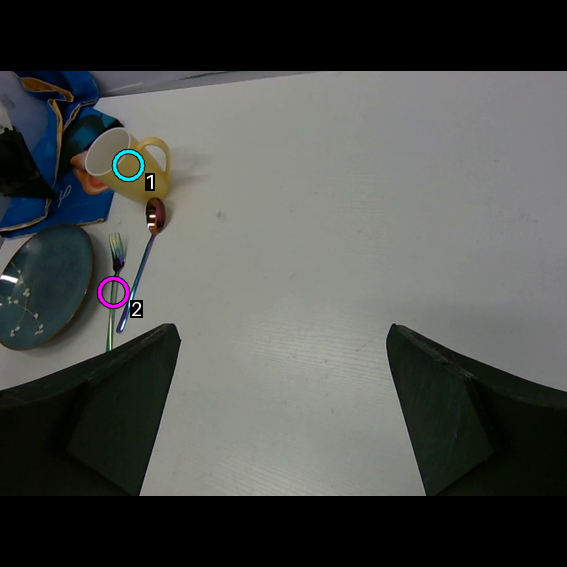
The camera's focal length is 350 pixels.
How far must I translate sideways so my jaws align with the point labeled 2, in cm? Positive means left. 25.2
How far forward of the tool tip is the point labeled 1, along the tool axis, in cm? 34.6
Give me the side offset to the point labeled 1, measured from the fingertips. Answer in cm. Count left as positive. 21.0
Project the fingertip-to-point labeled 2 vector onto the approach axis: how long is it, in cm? 24.6
